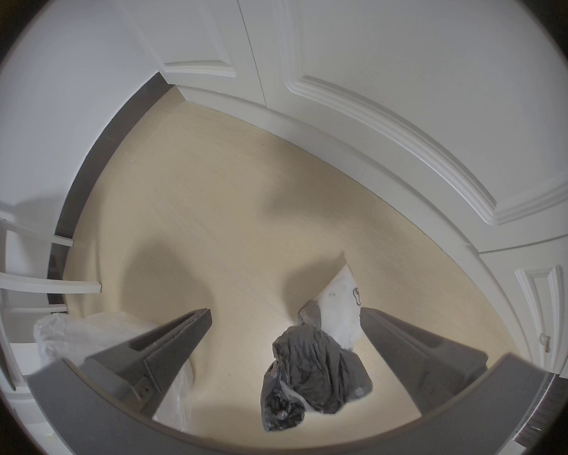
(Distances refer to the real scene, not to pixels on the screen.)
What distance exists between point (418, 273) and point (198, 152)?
20.76 inches

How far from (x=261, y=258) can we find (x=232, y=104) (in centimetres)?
32.8

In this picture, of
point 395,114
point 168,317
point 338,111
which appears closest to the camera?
point 395,114

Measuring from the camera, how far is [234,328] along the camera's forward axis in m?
0.244

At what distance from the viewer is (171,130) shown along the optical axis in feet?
1.234

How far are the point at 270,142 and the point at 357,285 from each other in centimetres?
32.2

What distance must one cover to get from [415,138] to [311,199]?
0.604ft

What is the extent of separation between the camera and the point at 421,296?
0.221m

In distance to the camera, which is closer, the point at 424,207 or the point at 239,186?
the point at 424,207

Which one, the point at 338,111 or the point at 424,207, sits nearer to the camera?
the point at 338,111

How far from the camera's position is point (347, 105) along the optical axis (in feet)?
0.477

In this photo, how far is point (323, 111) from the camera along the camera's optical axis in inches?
6.71

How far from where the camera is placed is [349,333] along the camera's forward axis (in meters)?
0.168

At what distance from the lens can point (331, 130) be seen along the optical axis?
19.3 centimetres

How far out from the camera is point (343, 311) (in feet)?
0.580

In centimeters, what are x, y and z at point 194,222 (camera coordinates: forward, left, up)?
(29.6, 17.8, 1.1)

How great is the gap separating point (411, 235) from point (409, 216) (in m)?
0.037

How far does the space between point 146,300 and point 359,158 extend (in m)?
0.495

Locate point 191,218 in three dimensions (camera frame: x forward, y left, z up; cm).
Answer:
(29.8, 18.5, 1.9)

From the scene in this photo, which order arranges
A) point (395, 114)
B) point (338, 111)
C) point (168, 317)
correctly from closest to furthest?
point (395, 114)
point (338, 111)
point (168, 317)

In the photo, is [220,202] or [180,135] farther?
[180,135]

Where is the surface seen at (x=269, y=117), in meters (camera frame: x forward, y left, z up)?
(0.265, 0.026, 0.203)

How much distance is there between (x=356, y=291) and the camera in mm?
195
